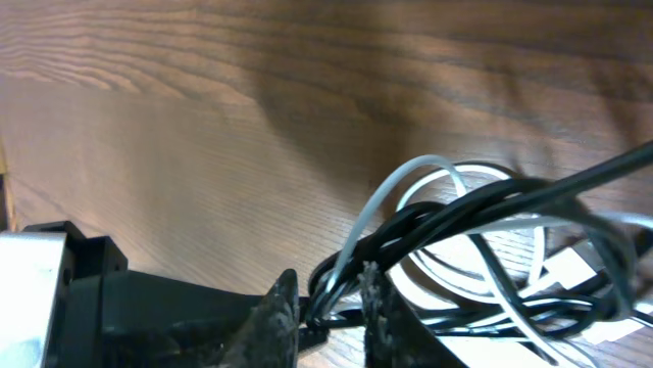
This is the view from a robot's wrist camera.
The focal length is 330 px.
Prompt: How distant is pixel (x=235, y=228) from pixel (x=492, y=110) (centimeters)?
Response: 20.7 centimetres

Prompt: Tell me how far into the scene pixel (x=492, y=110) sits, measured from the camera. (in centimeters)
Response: 15.2 centimetres

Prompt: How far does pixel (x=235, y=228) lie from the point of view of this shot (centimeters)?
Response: 27.5 centimetres

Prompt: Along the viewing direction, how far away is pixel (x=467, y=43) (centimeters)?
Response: 15.3 centimetres

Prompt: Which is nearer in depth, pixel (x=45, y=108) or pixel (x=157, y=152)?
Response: pixel (x=157, y=152)

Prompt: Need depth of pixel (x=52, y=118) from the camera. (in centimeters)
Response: 46.8 centimetres

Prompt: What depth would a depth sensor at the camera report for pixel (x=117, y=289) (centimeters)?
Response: 10.6 centimetres

